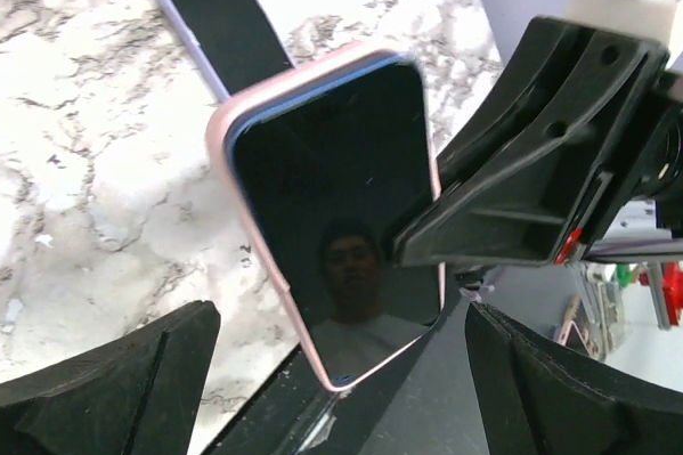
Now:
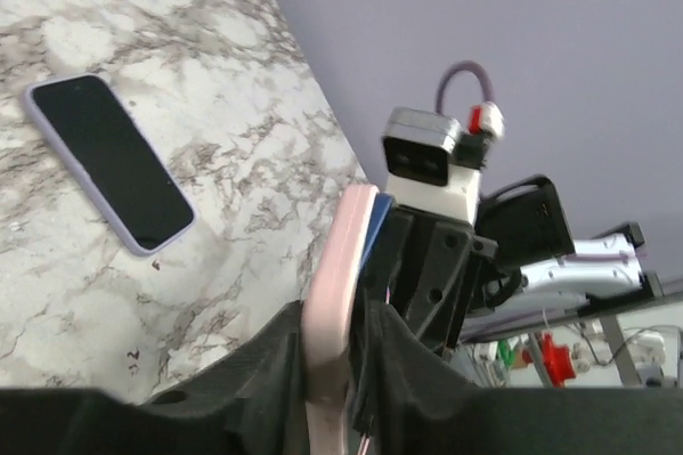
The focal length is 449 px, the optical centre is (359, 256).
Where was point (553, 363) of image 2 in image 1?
[674, 289]
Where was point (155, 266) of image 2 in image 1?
hidden
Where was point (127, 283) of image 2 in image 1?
hidden
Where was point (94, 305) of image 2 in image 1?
[210, 195]
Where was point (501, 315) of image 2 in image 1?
[631, 236]
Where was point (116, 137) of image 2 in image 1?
[233, 7]
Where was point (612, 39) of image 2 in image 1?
out of view
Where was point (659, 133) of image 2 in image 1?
out of view
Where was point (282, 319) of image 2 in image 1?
on the gripper
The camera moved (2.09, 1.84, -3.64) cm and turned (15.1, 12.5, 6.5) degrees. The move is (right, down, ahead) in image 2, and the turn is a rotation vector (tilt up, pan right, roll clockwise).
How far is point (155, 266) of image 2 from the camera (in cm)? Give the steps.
Same point in image 1: hidden, so can't triangulate
Estimated depth ≈ 38.5 cm
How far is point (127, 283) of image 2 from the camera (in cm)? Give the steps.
Same point in image 1: hidden, so can't triangulate
Estimated depth ≈ 35.9 cm
